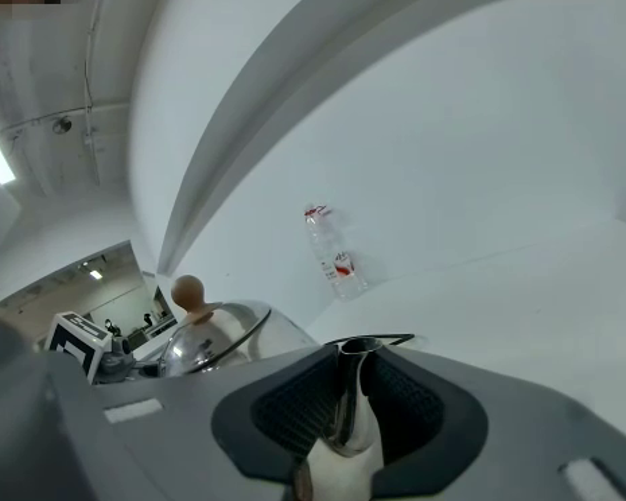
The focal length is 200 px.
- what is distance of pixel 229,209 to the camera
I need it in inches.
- 39.4 in
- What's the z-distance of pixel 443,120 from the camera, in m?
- 0.331 m
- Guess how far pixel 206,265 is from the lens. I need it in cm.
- 151.8 cm
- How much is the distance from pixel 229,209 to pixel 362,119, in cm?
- 77.6 cm
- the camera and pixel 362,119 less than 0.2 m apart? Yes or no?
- No
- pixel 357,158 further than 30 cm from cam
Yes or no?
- Yes
